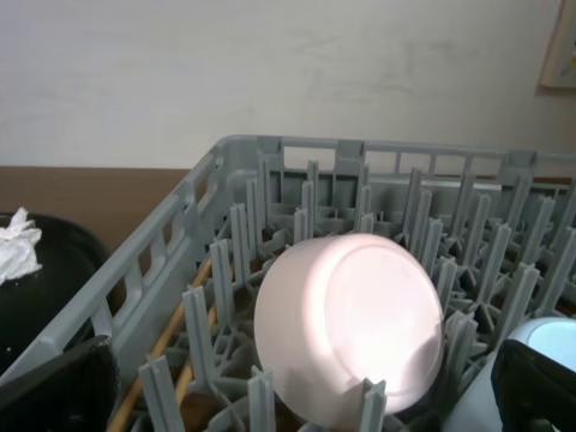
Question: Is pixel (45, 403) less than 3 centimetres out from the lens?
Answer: no

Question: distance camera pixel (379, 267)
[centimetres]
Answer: Maybe 24.3 centimetres.

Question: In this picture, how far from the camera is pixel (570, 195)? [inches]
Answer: Roughly 16.6 inches.

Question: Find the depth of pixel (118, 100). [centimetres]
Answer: 60.6 centimetres or so.

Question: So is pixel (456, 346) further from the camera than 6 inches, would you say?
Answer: yes

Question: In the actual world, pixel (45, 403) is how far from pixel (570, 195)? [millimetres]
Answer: Best guess: 507 millimetres.

